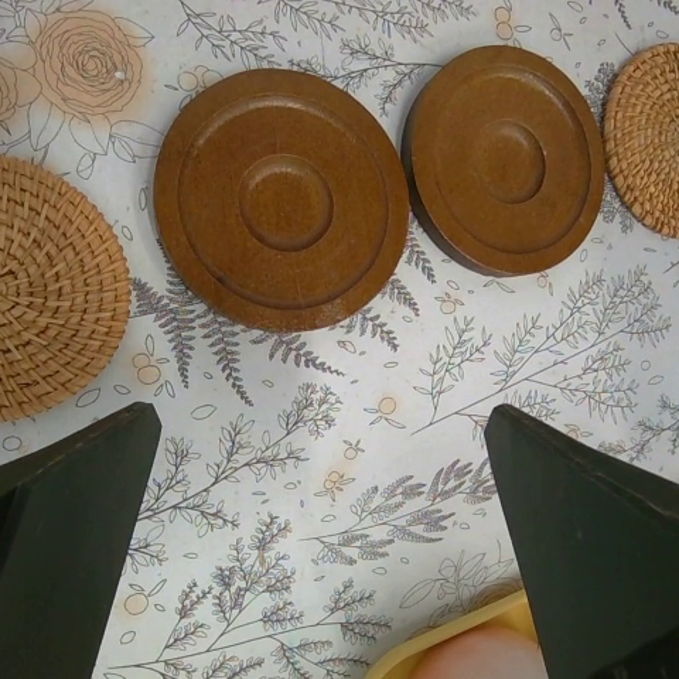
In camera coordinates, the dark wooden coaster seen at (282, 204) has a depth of 232 mm.
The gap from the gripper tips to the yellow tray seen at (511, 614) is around 190 mm.
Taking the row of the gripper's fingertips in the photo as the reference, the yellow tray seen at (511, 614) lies below it.
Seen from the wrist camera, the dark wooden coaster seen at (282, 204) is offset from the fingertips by 18 mm to the left.
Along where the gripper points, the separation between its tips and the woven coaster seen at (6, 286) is 64 mm.
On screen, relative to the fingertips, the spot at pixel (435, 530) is lower.
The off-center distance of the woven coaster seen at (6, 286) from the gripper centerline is 116 mm to the left.
